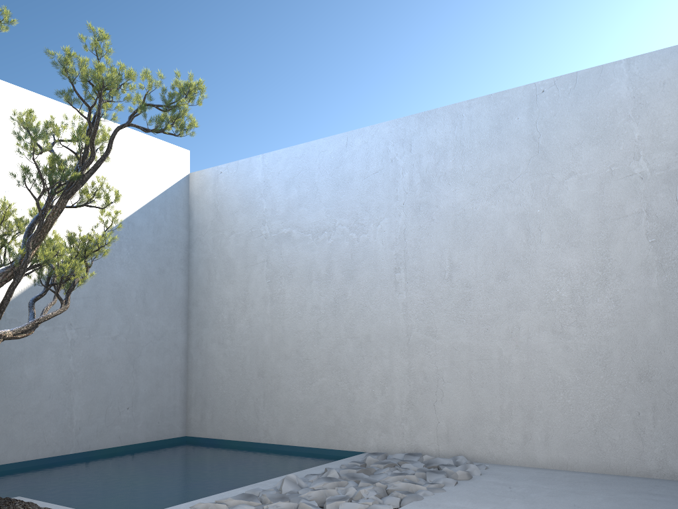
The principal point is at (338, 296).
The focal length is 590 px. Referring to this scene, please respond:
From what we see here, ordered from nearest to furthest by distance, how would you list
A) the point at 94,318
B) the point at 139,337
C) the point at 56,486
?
the point at 56,486 < the point at 94,318 < the point at 139,337

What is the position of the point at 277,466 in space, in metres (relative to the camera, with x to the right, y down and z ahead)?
(-0.47, 1.30, 4.48)

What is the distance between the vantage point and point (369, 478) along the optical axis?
3620 millimetres

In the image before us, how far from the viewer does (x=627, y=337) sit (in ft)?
12.5

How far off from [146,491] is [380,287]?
2.34 meters

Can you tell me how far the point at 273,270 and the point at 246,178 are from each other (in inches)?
39.7

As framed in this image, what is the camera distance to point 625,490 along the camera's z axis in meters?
3.34

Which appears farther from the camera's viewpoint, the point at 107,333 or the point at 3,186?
the point at 107,333

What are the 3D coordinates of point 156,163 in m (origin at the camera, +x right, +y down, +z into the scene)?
(-1.84, -1.34, 5.89)

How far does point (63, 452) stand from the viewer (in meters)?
4.88

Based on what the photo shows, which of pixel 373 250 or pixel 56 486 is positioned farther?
pixel 373 250

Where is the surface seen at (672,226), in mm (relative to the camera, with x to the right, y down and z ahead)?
(2114, -444, 3714)

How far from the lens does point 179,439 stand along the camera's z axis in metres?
5.89

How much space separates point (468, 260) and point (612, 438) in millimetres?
1574

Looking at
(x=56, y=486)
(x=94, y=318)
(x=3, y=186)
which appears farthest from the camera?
(x=94, y=318)

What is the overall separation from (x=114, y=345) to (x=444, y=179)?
10.7 feet

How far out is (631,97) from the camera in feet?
12.8

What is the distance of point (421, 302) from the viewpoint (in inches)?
183

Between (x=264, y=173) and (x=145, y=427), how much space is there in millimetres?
2672

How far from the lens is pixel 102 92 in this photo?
116 inches

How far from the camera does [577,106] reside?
4094 mm

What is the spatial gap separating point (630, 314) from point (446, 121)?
2010mm

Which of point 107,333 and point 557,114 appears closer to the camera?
point 557,114
